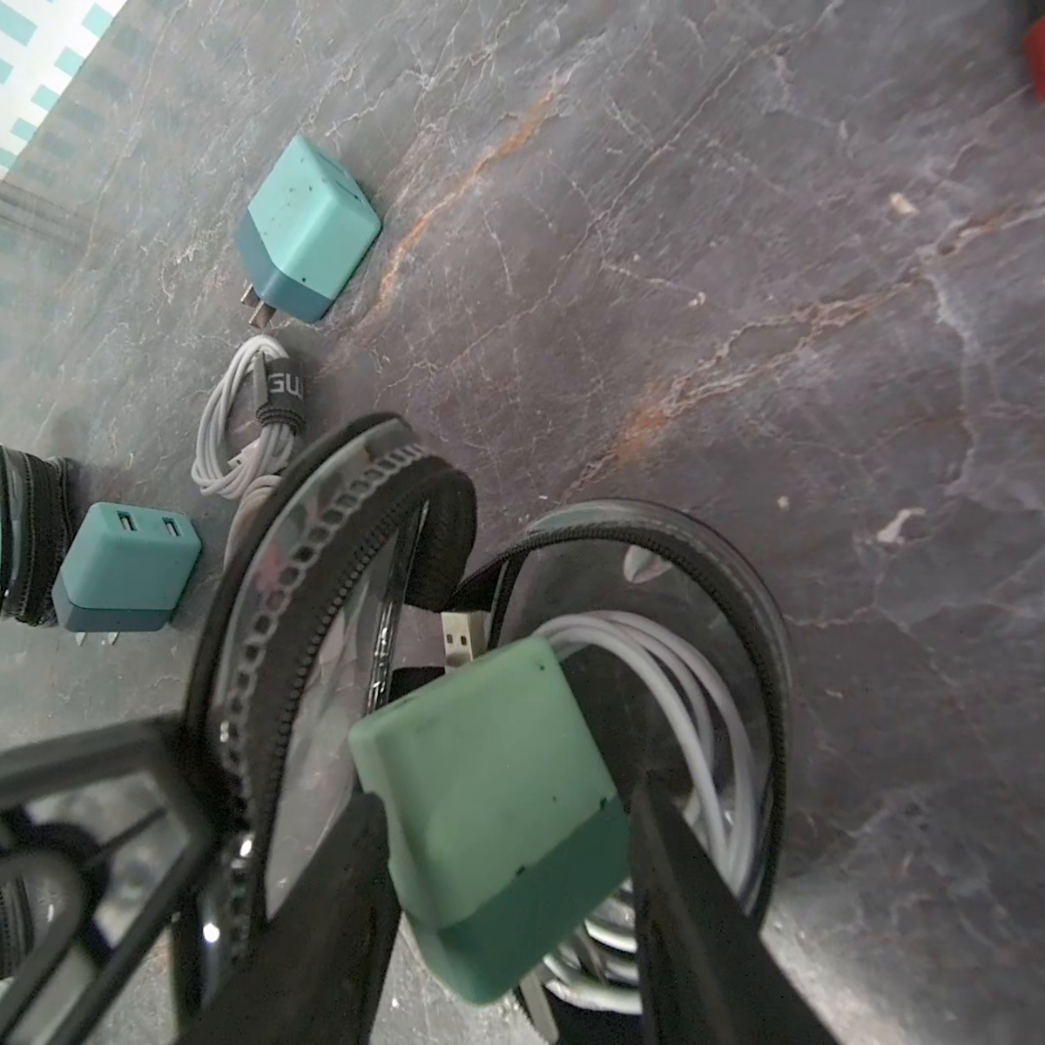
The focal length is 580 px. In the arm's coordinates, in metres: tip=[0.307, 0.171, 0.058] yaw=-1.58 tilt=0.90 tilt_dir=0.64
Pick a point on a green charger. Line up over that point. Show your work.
Green charger: at (473, 750)
Spot straight below the gripper: (524, 831)
Gap right in the image ≈ -0.008 m
Gap up in the image ≈ 0.012 m
Image right, in the arm's axes = (cos(yaw), sin(yaw)) = (cos(-1.58), sin(-1.58)) = (-0.009, -1.000)
Image up, in the arm's axes = (-sin(yaw), cos(yaw)) = (1.000, -0.009)
Move = gap right × image right + gap up × image up = -0.008 × (-0.009, -1.000) + 0.012 × (1.000, -0.009) = (0.012, 0.008) m
Target = tip + move = (0.307, 0.171) + (0.012, 0.008) = (0.319, 0.179) m
Distance to move = √(0.012² + 0.008²) = 0.014 m
Lined up already (within 0.02 m)? 0.014 < 0.02, so yes
